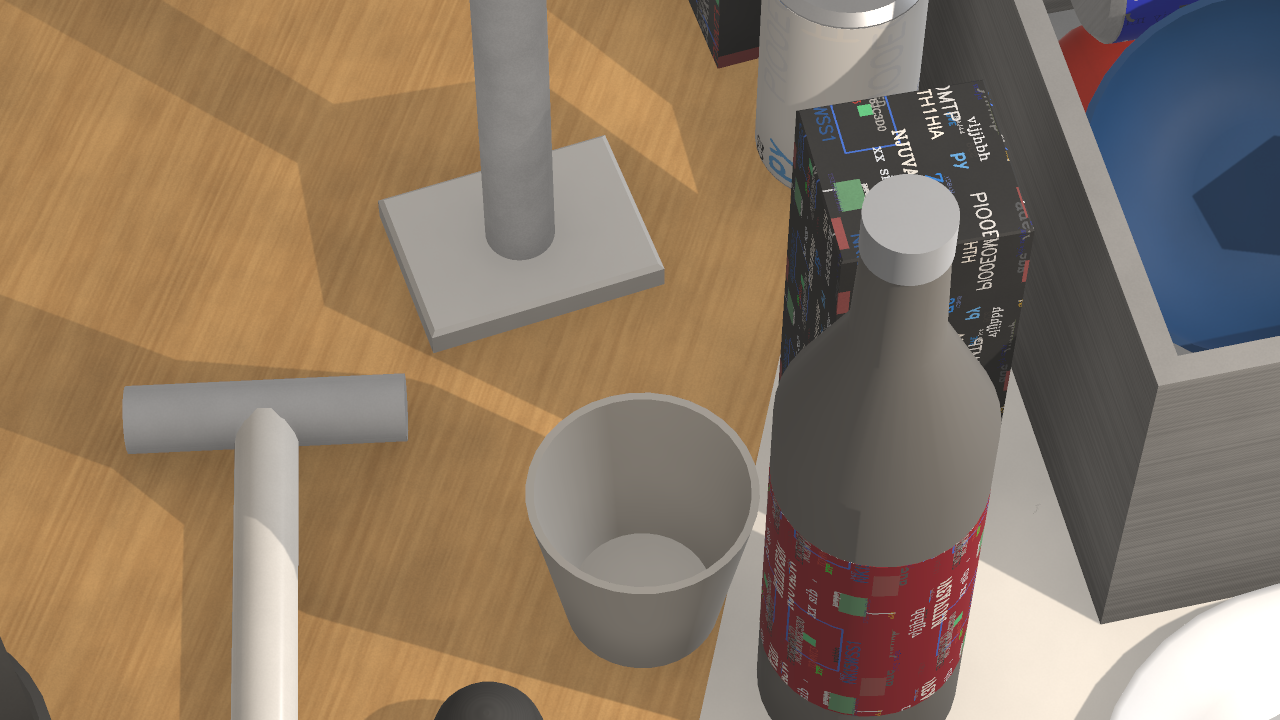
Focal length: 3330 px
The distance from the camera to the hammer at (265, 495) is 1.28 m.
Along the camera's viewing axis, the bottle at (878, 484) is 1.08 m out.
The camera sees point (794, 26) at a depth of 1.30 m.
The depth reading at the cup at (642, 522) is 1.29 m.
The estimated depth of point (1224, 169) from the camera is 1.30 m.
